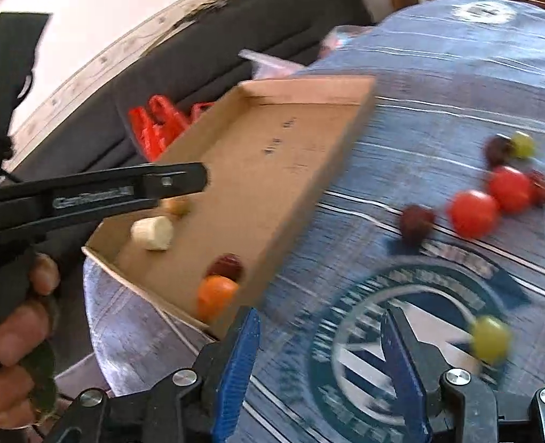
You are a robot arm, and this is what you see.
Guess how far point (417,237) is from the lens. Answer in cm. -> 20.2 cm.
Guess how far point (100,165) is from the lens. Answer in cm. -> 114.7 cm.
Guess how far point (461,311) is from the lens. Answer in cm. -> 16.4 cm.
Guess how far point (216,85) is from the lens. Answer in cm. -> 113.6 cm.
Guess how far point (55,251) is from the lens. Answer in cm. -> 118.9 cm.
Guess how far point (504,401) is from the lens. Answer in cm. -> 5.8 cm.
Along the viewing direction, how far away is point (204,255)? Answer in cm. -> 28.4 cm.
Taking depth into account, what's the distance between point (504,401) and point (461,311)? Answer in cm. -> 11.9 cm.
